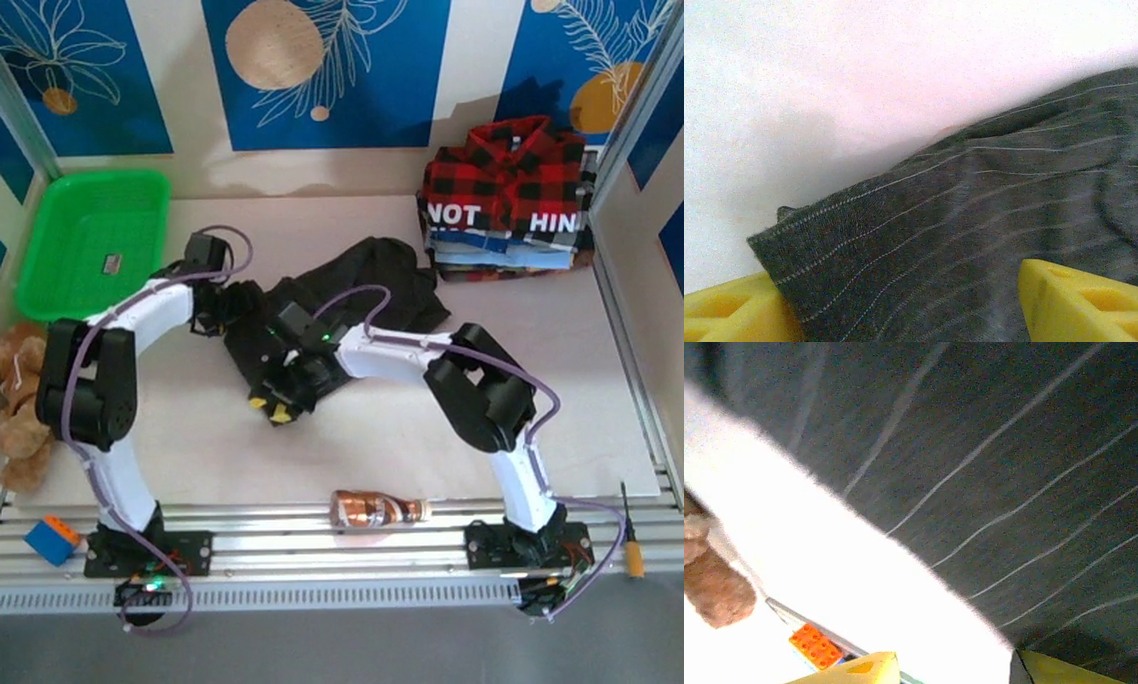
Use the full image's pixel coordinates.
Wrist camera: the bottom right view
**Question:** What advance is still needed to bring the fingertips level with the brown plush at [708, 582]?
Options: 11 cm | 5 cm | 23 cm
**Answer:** 23 cm

